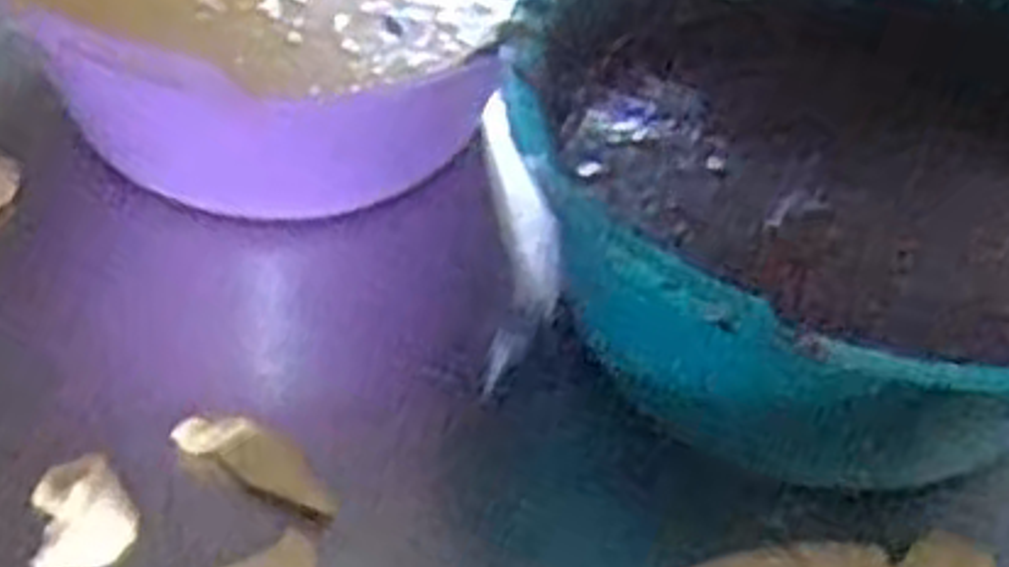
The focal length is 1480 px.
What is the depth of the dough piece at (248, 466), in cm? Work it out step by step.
Opposite edges: (178, 423), (337, 510)
Actual size ≈ 7.6 cm
Size in pixels = √((337 - 178)² + (510 - 423)²) = 181 px
Distance = focal length · actual size / size in pixels = 1480 · 7.6 / 181 = 62.1 cm
